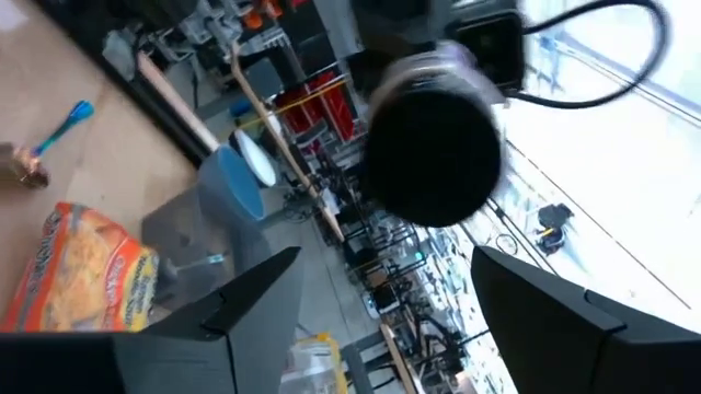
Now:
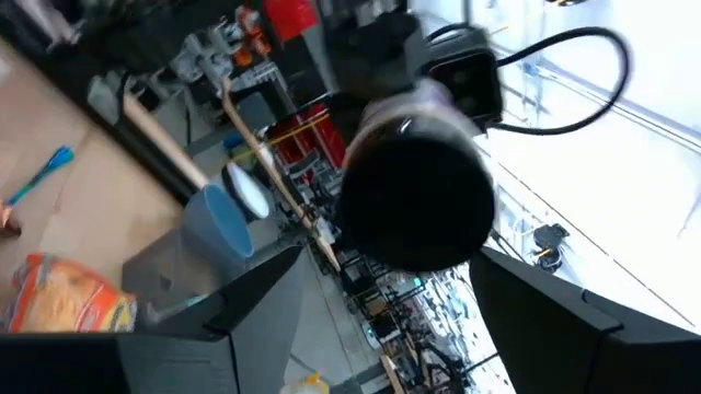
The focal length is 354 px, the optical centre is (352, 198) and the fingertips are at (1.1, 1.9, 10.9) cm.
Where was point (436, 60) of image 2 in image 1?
[462, 22]
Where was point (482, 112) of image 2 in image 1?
[502, 80]
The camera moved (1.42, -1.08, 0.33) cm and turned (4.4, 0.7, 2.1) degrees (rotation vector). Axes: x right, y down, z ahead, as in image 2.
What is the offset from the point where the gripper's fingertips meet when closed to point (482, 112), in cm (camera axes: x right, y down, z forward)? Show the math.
Same point in image 1: (502, 80)
Lens distortion: small
Without the rotation = (502, 80) rotated by (-4.4, -0.7, -2.1) degrees = (490, 105)
Shift in x = 490 - 482 = 8 px, too small to triangulate
Estimated depth ≈ 25.1 cm
Right of the camera = (x - centre x) * depth / focal length = (482 - 352) * 25.1 / 354 = 9.2 cm
Down from the camera = (y - centre y) * depth / focal length = (112 - 198) * 25.1 / 354 = -6.1 cm
From the fingertips = (right, down, depth) - fingertips = (9.2, -6.1, 25.1) - (1.1, 1.9, 10.9) = (8.1, -8.0, 14.2) cm
Between the fingers? no
